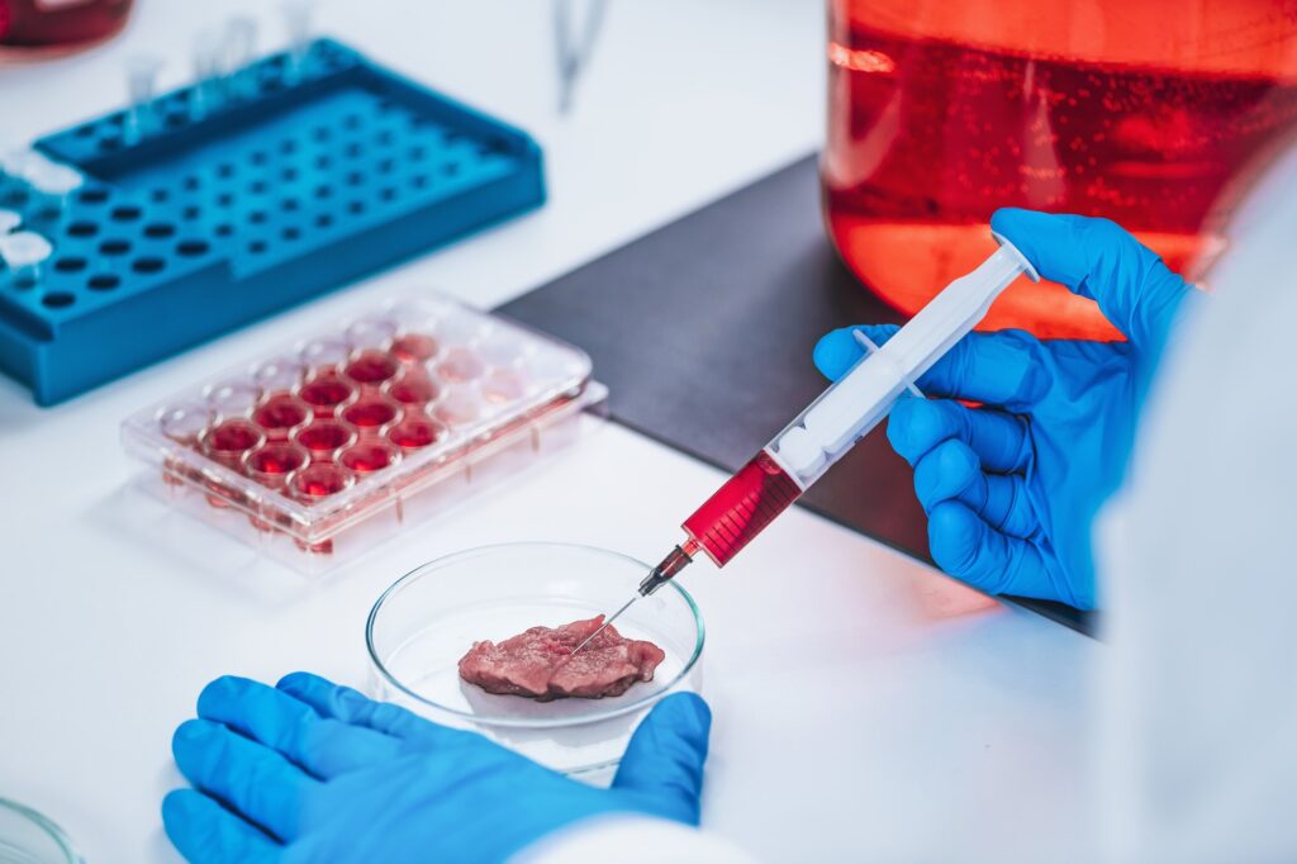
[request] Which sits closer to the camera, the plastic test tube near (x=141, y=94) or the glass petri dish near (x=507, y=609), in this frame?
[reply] the glass petri dish
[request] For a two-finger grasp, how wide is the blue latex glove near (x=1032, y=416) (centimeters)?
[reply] ~9.5 cm
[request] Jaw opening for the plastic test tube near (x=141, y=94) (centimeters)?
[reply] ~1.1 cm
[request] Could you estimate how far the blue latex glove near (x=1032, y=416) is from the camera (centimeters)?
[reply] ~70.5 cm
